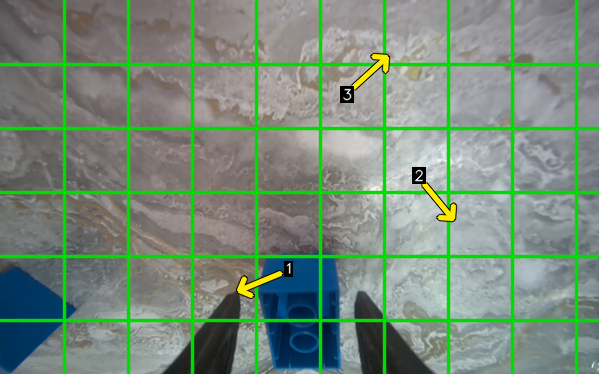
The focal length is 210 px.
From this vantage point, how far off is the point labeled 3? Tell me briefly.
72 mm from the camera.

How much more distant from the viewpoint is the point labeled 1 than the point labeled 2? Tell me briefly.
Looks like 22 mm.

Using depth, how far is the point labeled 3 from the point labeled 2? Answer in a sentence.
That's roughly 70 mm.

